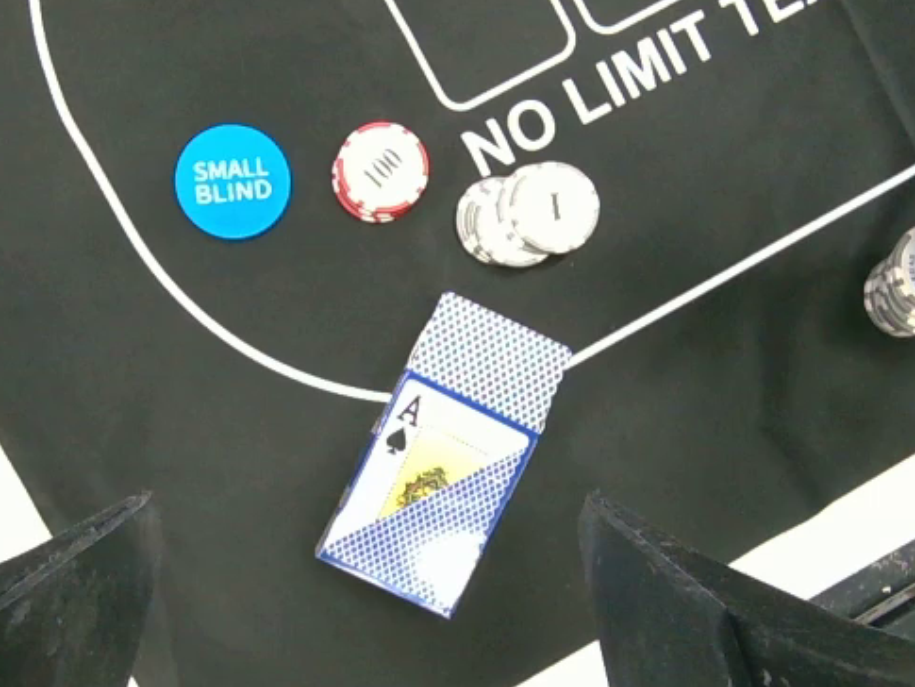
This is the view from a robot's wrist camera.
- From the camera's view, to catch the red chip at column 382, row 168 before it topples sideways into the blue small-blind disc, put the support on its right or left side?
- left
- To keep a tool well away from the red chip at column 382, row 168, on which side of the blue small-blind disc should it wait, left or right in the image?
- left
